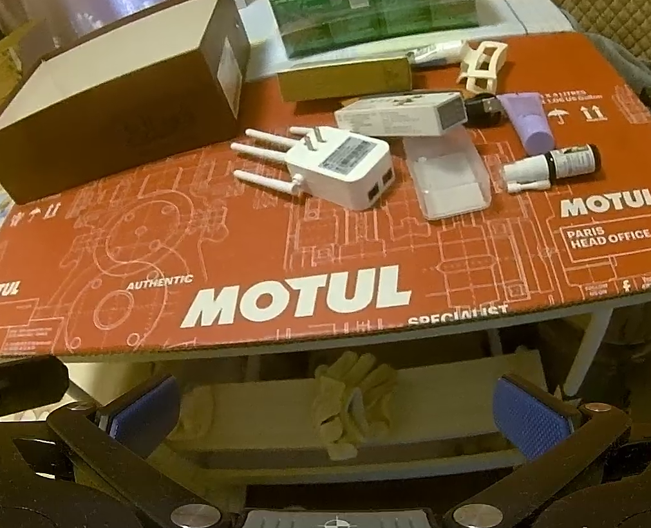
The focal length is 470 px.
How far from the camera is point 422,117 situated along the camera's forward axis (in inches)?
14.65

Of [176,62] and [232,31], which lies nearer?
[176,62]

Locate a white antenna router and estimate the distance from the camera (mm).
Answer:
(338, 168), 391 mm

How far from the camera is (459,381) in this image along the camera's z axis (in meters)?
0.69

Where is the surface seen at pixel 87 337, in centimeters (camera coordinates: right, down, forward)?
(-21.0, 6.5, 38.7)

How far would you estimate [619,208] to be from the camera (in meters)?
0.33

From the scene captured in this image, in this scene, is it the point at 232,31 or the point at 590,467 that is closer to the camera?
the point at 590,467

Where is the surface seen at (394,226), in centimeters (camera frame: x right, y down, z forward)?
(5.5, -3.0, 38.2)

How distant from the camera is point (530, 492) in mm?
60

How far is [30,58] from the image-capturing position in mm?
1177

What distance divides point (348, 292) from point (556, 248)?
0.16 metres

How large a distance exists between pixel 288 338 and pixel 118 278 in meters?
0.19

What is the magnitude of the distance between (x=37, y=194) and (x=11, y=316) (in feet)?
0.67

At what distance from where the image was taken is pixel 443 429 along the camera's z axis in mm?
665

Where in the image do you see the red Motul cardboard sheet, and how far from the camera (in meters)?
[467,262], 0.341 meters

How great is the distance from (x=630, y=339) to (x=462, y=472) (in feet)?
1.16

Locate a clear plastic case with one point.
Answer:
[451,184]

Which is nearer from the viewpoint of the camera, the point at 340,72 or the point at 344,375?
the point at 340,72

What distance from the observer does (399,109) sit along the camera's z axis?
15.25 inches

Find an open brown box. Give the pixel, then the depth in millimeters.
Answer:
(119,101), 473 millimeters

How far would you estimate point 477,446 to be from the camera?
726 millimetres
